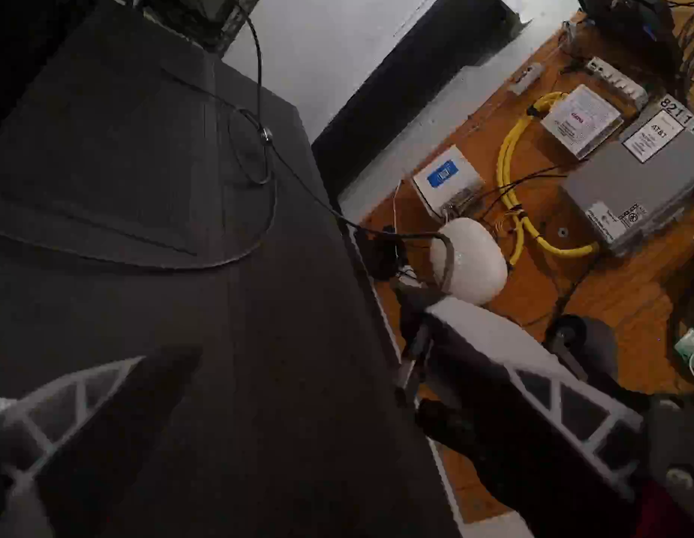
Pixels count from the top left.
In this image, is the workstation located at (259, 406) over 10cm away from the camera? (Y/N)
Y.
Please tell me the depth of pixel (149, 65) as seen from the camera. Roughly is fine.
35cm.
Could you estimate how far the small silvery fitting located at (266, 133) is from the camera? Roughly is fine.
44cm.
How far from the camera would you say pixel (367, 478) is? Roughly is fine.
24cm.
